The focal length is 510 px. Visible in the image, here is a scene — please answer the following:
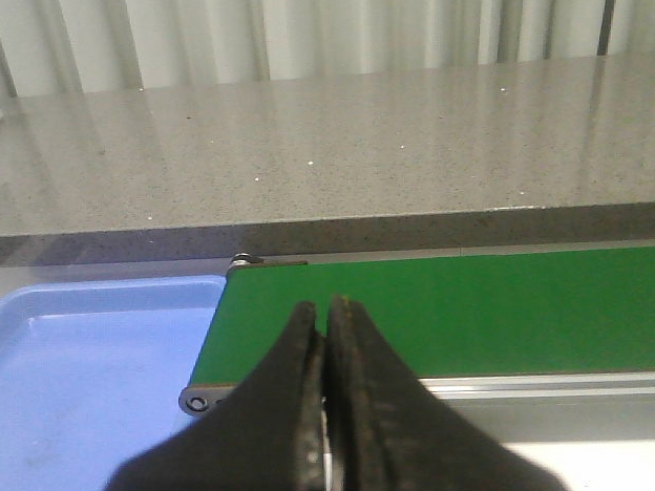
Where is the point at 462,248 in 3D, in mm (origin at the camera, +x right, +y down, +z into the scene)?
(140, 3, 534)

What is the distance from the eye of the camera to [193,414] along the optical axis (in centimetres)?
38.0

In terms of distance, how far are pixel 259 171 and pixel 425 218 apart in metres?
0.238

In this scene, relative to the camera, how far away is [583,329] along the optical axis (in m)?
0.387

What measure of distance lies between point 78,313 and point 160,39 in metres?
0.699

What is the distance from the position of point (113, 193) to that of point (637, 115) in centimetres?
70.2

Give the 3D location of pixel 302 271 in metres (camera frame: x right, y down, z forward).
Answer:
(-0.023, 0.024, 0.487)

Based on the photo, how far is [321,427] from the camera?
8.5 cm

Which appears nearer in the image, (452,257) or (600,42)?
(452,257)

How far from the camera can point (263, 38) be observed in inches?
42.05

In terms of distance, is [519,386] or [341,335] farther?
[519,386]

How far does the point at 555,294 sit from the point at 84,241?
0.464 meters

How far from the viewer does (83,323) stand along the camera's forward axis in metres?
0.564

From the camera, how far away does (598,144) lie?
63.1 cm

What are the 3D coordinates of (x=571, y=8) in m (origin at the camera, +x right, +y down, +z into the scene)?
(0.480, -0.465, 0.997)

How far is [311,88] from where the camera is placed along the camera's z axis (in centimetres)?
101.5

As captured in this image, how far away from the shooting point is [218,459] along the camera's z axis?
6.4 cm

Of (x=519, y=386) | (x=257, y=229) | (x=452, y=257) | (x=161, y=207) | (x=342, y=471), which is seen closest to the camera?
(x=342, y=471)

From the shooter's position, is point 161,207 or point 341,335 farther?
point 161,207

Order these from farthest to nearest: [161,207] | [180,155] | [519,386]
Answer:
[180,155] > [161,207] > [519,386]

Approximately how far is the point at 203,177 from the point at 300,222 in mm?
189

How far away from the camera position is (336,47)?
1.062 metres

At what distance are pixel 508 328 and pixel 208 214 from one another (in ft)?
1.068
